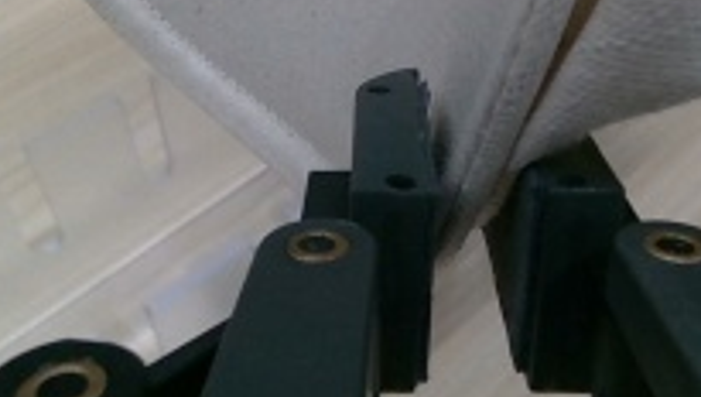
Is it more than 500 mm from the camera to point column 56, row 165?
No.
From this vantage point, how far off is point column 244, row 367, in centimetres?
6.0 cm.
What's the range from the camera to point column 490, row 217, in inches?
3.8 in.
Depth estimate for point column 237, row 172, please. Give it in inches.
10.8 in.
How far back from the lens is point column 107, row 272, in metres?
0.254 m.
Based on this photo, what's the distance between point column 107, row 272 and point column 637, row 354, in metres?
0.214 m.
